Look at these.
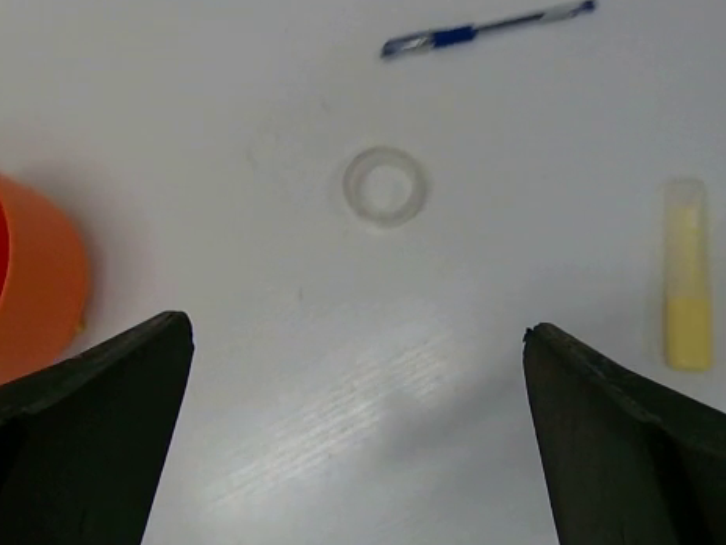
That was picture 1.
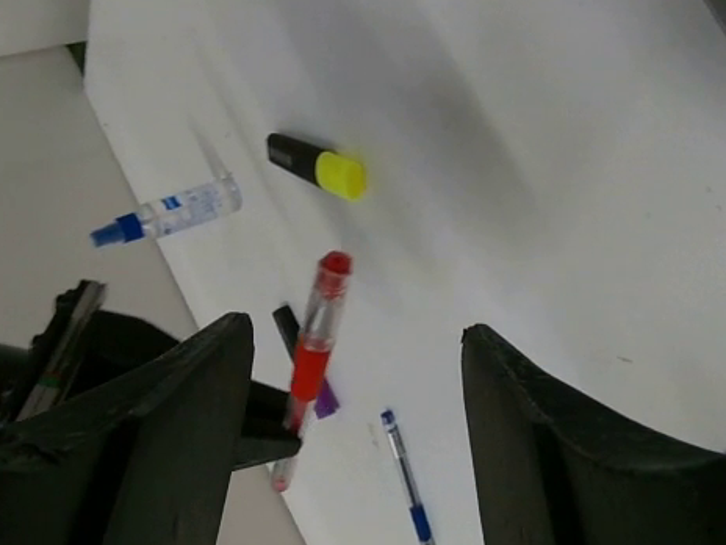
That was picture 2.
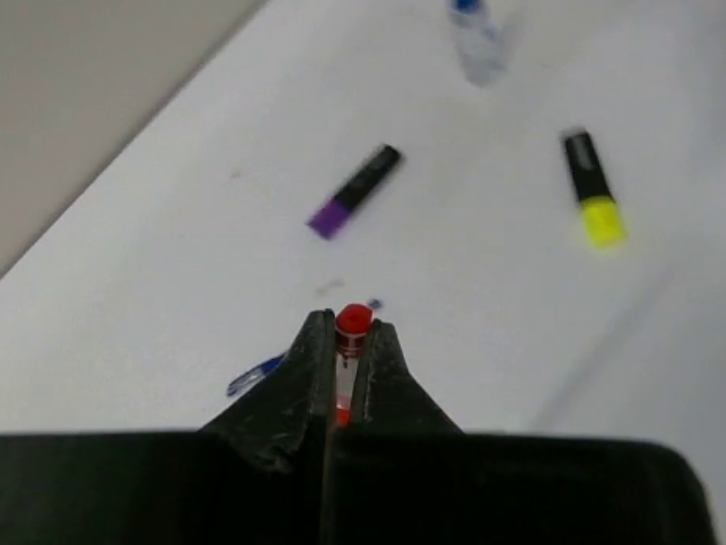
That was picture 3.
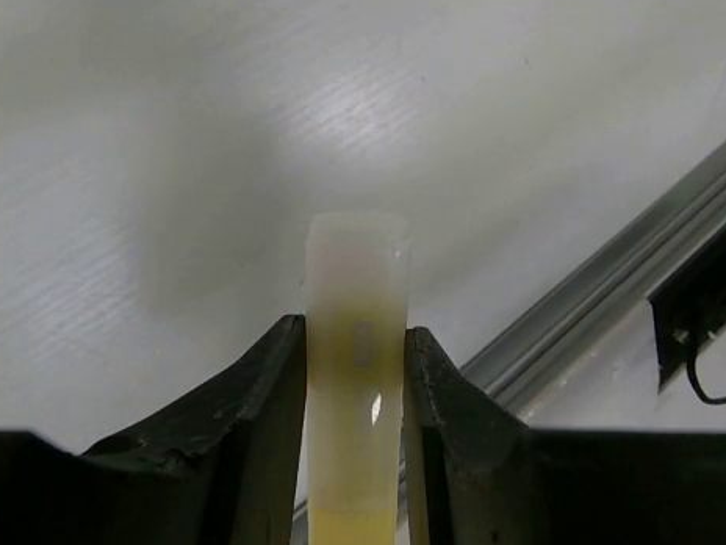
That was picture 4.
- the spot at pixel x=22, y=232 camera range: 196 millimeters
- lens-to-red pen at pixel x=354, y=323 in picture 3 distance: 138 millimeters
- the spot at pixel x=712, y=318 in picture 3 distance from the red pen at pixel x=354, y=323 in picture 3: 392 millimeters
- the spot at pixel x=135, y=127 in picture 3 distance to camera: 673 millimeters
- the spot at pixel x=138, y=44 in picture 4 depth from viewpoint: 192 millimeters
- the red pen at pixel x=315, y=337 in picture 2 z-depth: 177 millimeters
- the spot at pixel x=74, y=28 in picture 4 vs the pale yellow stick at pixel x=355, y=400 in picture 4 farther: The spot at pixel x=74, y=28 in picture 4
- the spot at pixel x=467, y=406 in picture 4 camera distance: 91 millimeters
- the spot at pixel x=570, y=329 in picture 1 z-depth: 376 millimeters
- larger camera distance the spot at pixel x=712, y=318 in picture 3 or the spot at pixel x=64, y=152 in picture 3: The spot at pixel x=64, y=152 in picture 3
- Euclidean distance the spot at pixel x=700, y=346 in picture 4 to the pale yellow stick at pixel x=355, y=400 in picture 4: 438 millimeters
